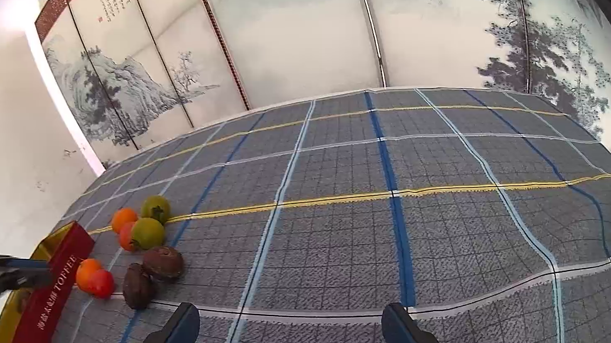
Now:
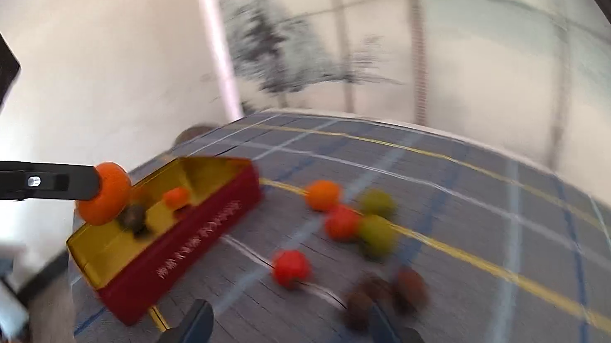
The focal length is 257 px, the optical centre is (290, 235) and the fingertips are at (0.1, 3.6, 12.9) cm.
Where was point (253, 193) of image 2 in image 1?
[85, 244]
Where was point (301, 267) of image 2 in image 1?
[105, 282]
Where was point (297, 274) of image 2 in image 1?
[104, 288]
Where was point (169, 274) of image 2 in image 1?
[46, 325]
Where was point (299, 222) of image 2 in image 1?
[115, 250]
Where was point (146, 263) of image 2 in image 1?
[27, 323]
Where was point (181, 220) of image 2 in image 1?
[38, 284]
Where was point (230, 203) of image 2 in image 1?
[69, 258]
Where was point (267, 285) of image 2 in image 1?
[96, 305]
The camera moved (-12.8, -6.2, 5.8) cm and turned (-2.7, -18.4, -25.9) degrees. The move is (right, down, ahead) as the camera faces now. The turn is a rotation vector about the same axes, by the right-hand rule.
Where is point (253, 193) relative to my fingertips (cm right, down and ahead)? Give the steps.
Same point in image 1: (85, 244)
Lens distortion: too large to triangulate
Depth by eye ≈ 31.1 cm
Right of the camera ≈ -4.5 cm
Down from the camera ≈ -5.3 cm
From the fingertips = (right, down, depth) - fingertips = (-4.5, -5.3, 31.1) - (0.1, 3.6, 12.9) = (-4.6, -8.9, 18.2) cm
Is that point where the fingertips would close? no
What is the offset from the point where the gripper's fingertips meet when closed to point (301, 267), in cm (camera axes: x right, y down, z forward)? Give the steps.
Same point in image 1: (105, 282)
Lens distortion: too large to triangulate
Depth by eye ≈ 19.9 cm
Right of the camera = (x - centre x) × depth / focal length = (301 - 290) × 19.9 / 257 = 0.9 cm
Down from the camera = (y - centre y) × depth / focal length = (267 - 235) × 19.9 / 257 = 2.5 cm
From the fingertips = (right, down, depth) - fingertips = (0.9, 2.5, 19.9) - (0.1, 3.6, 12.9) = (0.8, -1.1, 7.0) cm
Is that point where the fingertips would close? no
